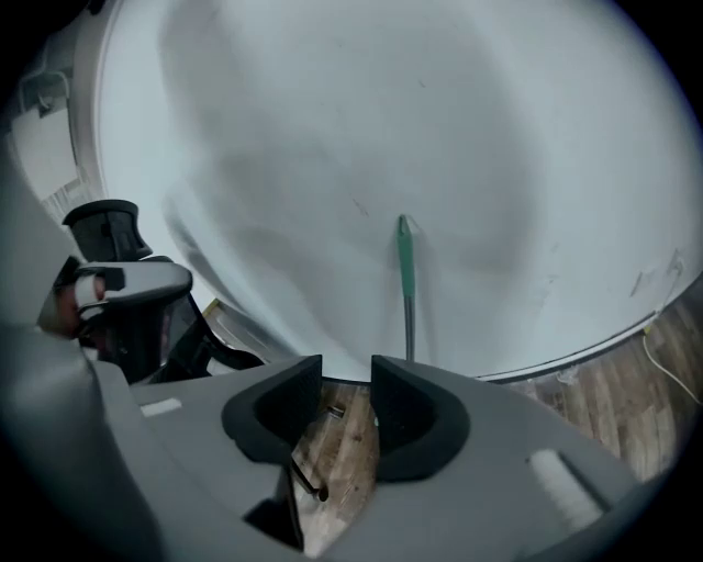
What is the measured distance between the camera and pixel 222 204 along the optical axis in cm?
27.8

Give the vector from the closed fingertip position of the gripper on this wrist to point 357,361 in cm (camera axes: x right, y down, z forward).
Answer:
(3.8, 23.8, 42.1)

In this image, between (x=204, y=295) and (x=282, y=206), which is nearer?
(x=282, y=206)

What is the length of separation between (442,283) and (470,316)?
10.5cm

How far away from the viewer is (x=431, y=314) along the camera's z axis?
0.298m

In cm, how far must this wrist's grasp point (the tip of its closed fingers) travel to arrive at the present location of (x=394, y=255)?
18.1

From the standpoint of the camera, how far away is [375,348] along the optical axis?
43.8 cm

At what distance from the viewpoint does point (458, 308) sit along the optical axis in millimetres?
269

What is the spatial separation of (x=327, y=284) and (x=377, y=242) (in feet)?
0.465

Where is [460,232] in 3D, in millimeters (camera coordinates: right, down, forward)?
(148, -58, 192)

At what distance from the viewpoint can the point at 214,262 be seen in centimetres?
43.0

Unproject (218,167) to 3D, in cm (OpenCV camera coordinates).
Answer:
(-23.8, -19.8, 22.5)

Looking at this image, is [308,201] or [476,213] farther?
[308,201]

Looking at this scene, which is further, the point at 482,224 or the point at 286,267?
the point at 286,267

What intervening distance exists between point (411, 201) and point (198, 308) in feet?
2.479

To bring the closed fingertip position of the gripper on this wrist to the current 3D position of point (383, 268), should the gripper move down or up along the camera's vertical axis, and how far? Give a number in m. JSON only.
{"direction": "up", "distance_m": 0.065}

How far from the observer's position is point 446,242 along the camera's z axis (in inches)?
8.15

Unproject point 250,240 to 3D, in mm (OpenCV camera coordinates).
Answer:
(-206, -74, 320)

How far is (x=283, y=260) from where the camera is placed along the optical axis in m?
0.327

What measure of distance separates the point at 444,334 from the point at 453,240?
221 millimetres

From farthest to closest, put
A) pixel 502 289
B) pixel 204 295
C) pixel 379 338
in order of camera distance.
1. pixel 204 295
2. pixel 379 338
3. pixel 502 289

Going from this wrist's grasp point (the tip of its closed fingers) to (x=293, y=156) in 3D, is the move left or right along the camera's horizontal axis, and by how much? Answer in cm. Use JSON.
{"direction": "left", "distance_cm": 6.7}

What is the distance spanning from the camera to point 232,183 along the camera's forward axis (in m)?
0.242

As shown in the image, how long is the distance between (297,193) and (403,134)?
162mm

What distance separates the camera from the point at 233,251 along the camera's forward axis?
36.4 centimetres

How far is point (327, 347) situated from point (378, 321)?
254 millimetres

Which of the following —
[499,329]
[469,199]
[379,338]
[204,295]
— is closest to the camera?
[469,199]
